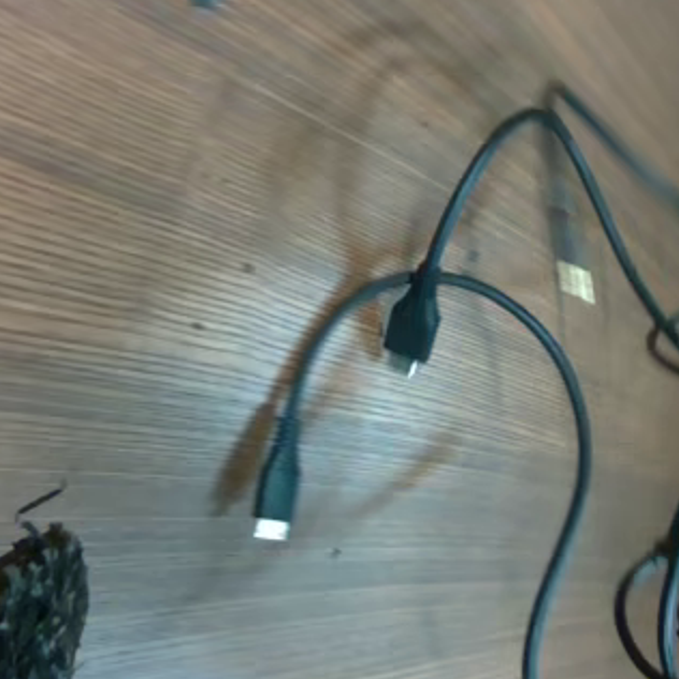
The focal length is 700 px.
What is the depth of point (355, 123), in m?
0.270
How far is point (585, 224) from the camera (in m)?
0.412
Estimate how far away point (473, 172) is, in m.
0.325
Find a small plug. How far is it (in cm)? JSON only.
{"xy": [415, 316], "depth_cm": 30.5}
